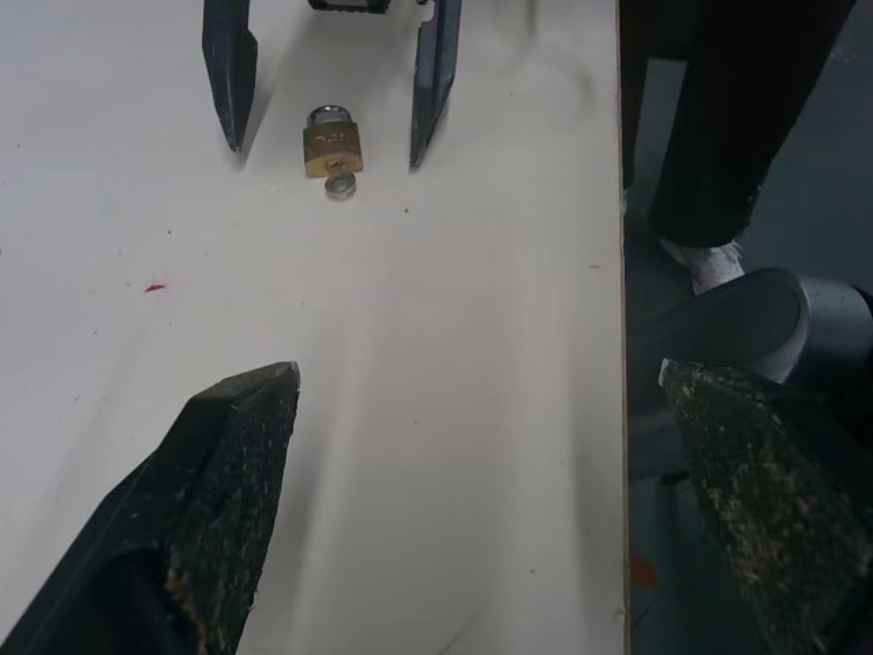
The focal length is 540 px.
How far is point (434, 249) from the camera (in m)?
0.196
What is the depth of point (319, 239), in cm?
20.0
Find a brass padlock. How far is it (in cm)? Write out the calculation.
Position in the image: (332, 139)
Edges: (305, 143), (359, 136)
Span in pixels = √((359 - 305)² + (143 - 136)²) = 54 px
Physical span ≈ 2.2 cm
Depth = focal length · physical span / span in pixels = 540 · 2.2 / 54 = 22.0 cm
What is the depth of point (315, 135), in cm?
21.6
